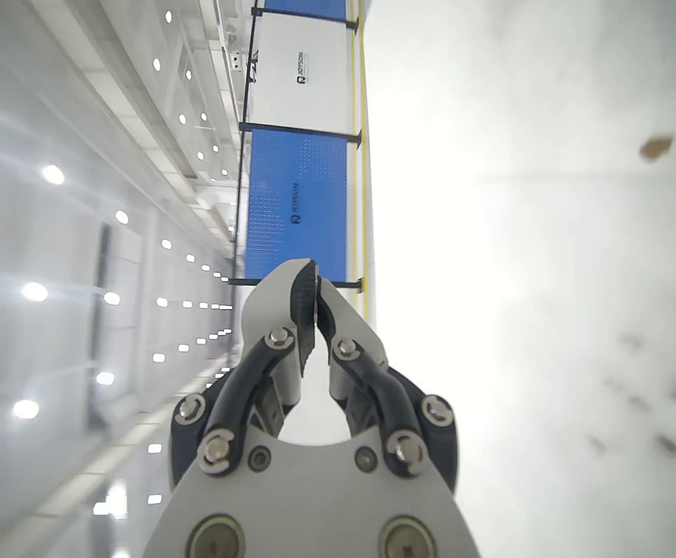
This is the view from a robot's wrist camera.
What distance separates the spot at (167, 106) from the camera?
A: 423.3cm B: 208.3cm
Answer: A
Camera distance of the spot at (576, 156)?
A: 26.0cm B: 13.7cm
Answer: B
Estimate how far from the lens the spot at (444, 56) is.
A: 47.6cm B: 159.6cm C: 87.2cm D: 26.0cm
Answer: D
The spot at (457, 308) and the spot at (473, 327): distance?
A: 5.6cm B: 2.6cm
Answer: B
The spot at (305, 240) farther than the spot at (473, 327) by?
A: 699.0cm B: 382.0cm C: 208.8cm D: 114.1cm
Answer: C
Give me the range from the camera to the spot at (457, 308).
A: 23.7cm B: 14.0cm
Answer: A
